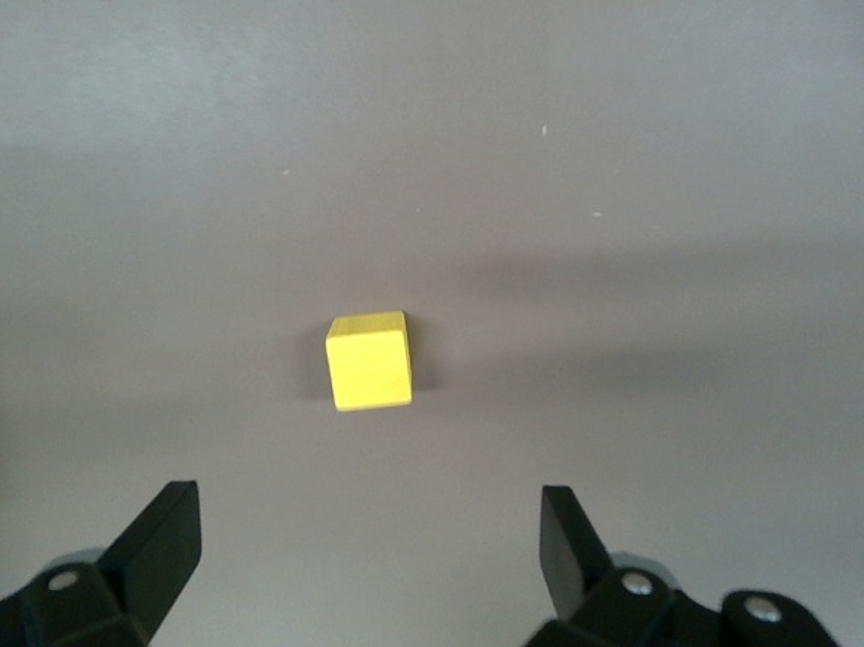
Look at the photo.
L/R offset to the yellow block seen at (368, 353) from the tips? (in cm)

Left by 1.5 cm.

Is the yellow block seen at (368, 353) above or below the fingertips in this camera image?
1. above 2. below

1

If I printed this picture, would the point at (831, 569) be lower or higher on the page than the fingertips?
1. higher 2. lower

2

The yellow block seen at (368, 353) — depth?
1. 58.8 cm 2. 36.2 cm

2

